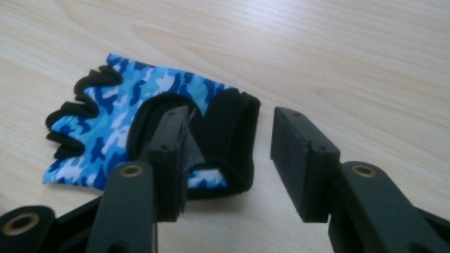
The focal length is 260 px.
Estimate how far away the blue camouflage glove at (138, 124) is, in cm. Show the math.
Actual size ≈ 12.6 cm
Opposite edges: (49, 116), (254, 135)
Apparent size = sqrt((254 - 49)^2 + (135 - 116)^2) = 206 px
Distance = focal length * actual size / apparent size = 260 * 12.6 / 206 = 15.9 cm
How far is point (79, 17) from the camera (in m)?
0.212
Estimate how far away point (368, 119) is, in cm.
16.8
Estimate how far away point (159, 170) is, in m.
0.073
